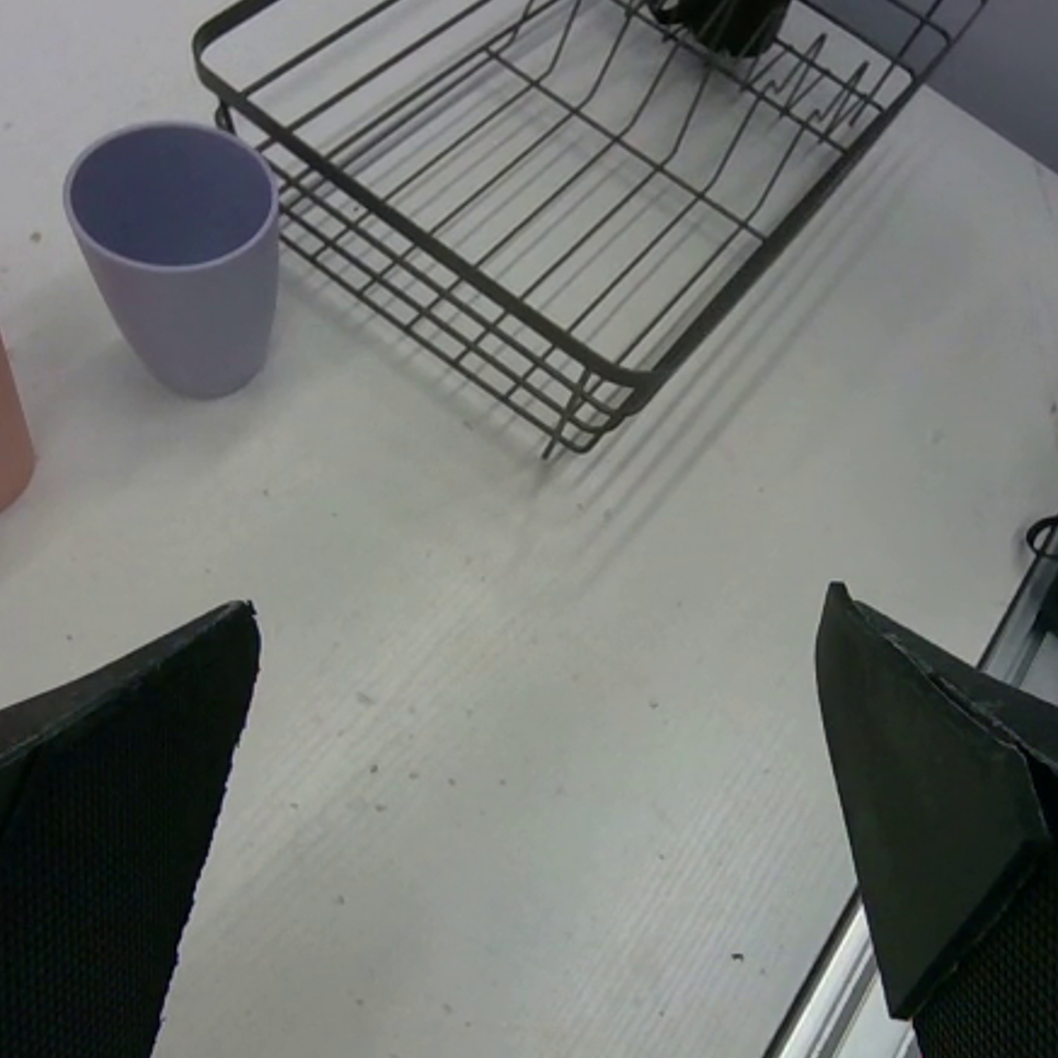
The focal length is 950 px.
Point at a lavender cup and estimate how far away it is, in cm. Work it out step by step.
Location: (170, 202)
Edge pixels: (171, 124), (171, 388)
Span in the image = 388 - 124 = 264 px
Actual span ≈ 11.1 cm
Depth = focal length · actual span / span in the image = 950 · 11.1 / 264 = 39.9 cm
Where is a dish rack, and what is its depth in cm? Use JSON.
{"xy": [526, 170], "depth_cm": 54.8}
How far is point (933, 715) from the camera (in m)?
0.103
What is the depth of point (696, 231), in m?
0.557
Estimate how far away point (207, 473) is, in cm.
42.1
